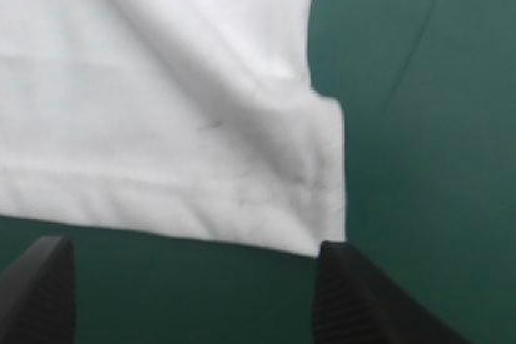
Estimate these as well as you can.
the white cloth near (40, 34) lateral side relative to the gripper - left
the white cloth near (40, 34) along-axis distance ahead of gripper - 10.2 cm
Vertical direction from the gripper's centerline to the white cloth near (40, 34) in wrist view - up
